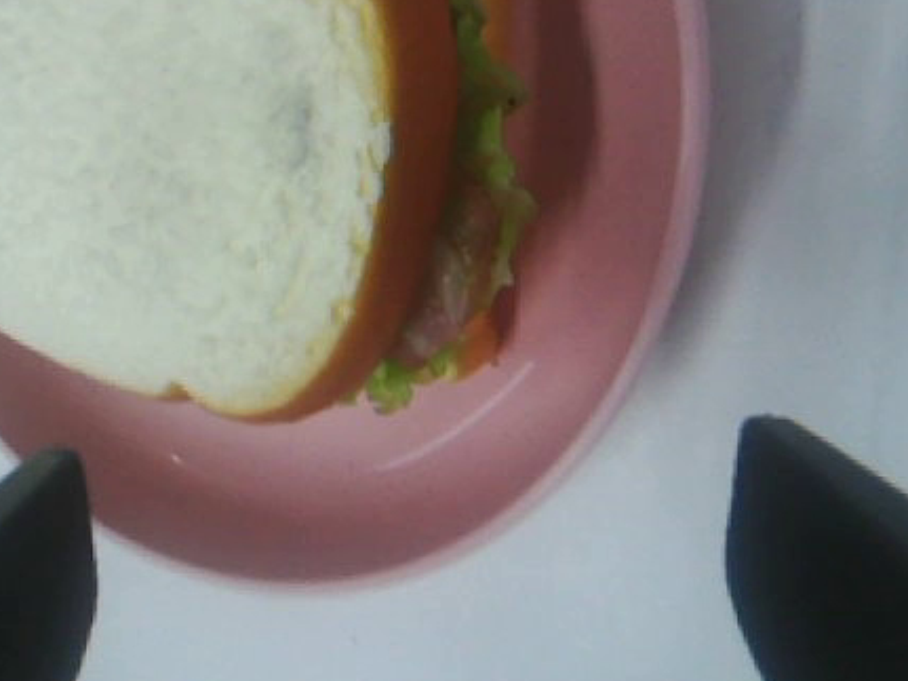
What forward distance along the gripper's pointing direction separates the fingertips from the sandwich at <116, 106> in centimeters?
Around 8.2 cm to go.
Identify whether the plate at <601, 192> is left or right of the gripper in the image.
Going by the photo, right.
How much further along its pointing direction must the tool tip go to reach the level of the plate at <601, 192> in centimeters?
8.5 cm or so.
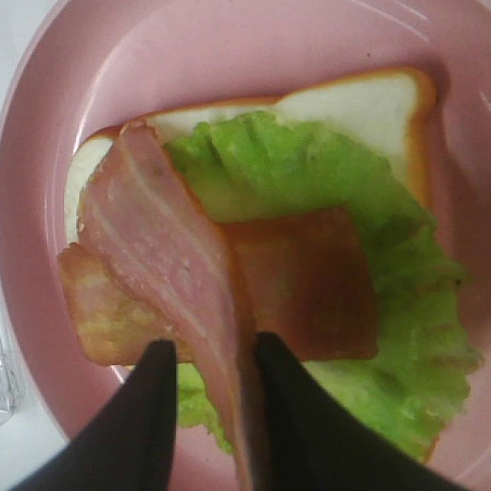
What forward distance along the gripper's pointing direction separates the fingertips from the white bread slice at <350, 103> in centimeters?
Around 4.3 cm to go.
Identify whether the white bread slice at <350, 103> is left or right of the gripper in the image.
Going by the photo, right.
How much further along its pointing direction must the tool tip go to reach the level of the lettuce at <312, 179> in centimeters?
3.9 cm or so.
